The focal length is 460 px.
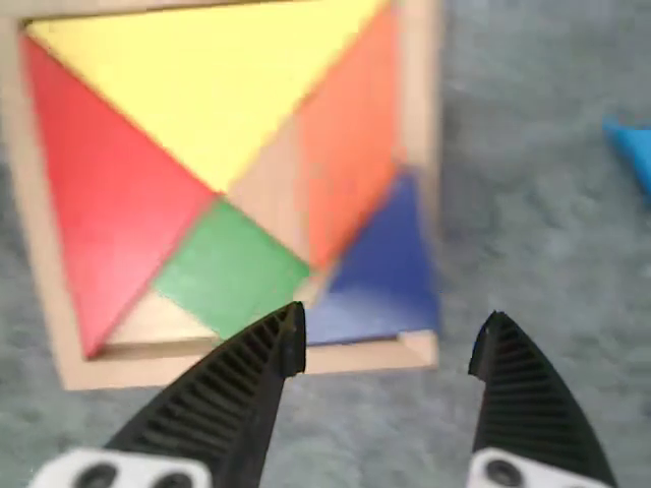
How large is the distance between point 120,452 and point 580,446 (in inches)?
3.02

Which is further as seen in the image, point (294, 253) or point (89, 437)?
point (89, 437)

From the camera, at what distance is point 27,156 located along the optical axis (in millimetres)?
132

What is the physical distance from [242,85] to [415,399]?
4.51 inches

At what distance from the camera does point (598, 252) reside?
14.4cm

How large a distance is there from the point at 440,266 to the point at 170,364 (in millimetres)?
92

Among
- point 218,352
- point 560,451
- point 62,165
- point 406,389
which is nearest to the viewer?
point 560,451

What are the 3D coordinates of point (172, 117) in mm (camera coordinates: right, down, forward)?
(-46, -35, 128)

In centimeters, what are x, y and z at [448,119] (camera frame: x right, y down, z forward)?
(3.3, -3.7, 13.6)

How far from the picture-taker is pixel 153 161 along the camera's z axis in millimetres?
132

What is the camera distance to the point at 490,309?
15.0 centimetres

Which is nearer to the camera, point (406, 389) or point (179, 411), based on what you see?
point (179, 411)

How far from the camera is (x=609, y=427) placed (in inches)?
6.24

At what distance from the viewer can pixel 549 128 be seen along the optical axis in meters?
0.136

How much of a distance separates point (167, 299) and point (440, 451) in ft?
0.354

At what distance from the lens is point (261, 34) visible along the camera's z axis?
0.404 feet

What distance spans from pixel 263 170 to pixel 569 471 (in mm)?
100

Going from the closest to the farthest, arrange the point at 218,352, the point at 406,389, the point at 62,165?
the point at 218,352
the point at 62,165
the point at 406,389

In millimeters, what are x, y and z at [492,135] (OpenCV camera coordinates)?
(47, -32, 137)

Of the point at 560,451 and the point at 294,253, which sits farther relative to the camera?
the point at 294,253

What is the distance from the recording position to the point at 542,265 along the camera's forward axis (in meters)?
0.146

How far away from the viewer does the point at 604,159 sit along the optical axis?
0.451ft
